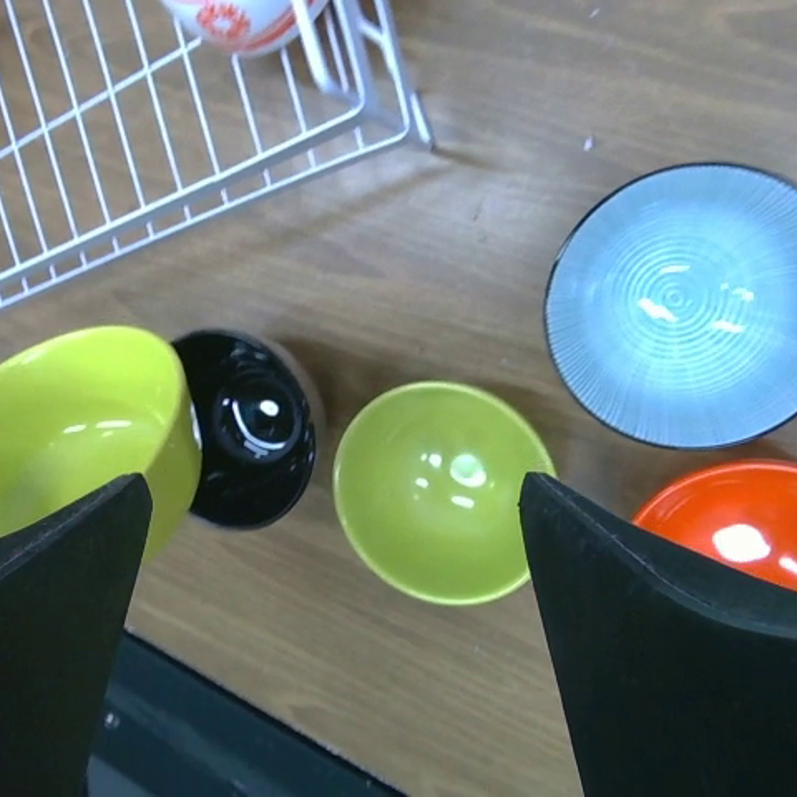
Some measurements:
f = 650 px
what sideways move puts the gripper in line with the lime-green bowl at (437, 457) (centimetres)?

It's 4.9 centimetres right.

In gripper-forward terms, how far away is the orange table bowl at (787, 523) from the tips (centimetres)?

6.1 centimetres ahead.

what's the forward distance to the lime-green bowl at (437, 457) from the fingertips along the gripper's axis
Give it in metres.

Roughly 0.120 metres ahead of the tips.

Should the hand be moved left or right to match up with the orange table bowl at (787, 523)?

Right, judging by the image.

